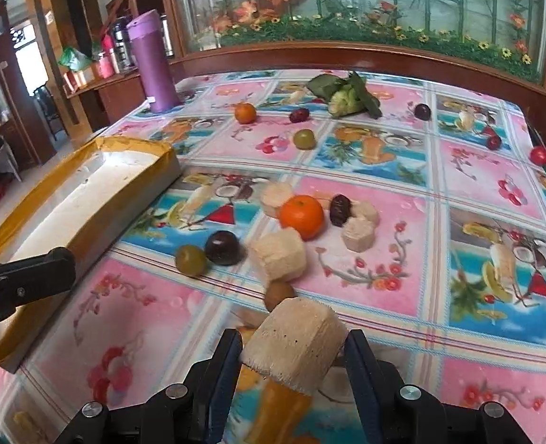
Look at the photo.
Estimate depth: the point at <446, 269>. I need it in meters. 0.19
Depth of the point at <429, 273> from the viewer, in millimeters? 188
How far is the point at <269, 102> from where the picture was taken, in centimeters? 48
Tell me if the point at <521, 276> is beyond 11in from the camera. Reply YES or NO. NO
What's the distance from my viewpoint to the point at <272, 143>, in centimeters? 35
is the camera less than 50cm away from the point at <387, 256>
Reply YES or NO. YES
